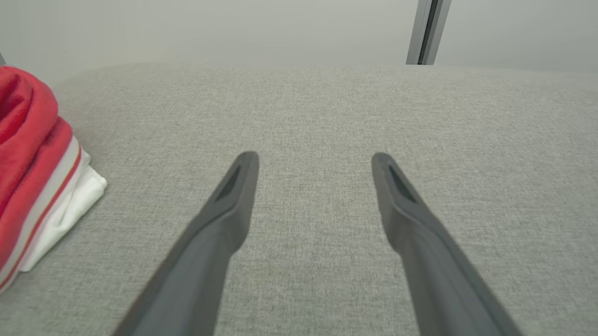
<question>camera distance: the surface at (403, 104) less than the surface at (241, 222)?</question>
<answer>no</answer>
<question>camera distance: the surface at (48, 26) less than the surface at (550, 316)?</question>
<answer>no</answer>
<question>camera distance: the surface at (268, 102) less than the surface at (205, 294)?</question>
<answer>no</answer>
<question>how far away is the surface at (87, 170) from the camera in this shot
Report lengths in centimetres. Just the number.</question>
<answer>23.0</answer>
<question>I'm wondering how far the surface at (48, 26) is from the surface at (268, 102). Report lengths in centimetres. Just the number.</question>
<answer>69.3</answer>
